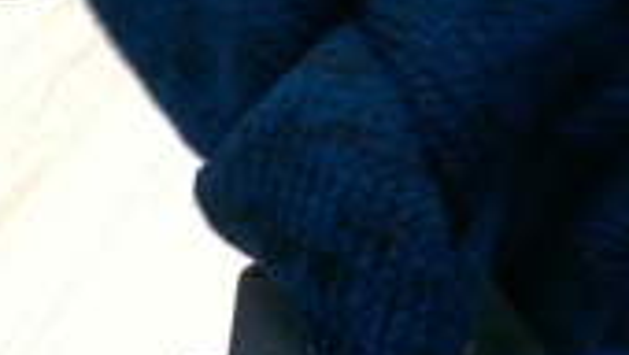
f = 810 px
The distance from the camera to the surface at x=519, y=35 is 7.7 cm.
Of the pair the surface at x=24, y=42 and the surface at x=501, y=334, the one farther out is the surface at x=24, y=42.
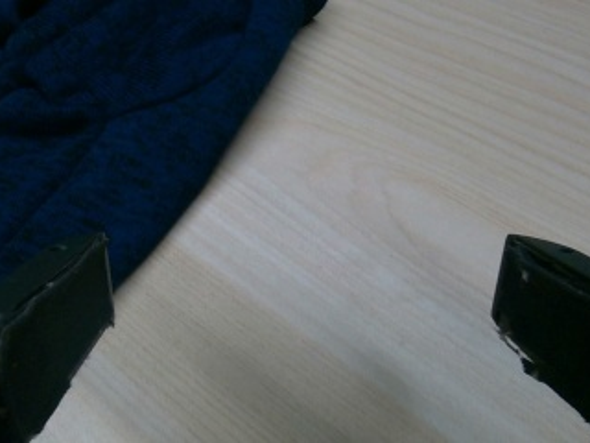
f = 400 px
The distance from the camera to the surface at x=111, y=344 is 13.0 cm.
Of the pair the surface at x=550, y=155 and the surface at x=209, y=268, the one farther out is the surface at x=550, y=155.
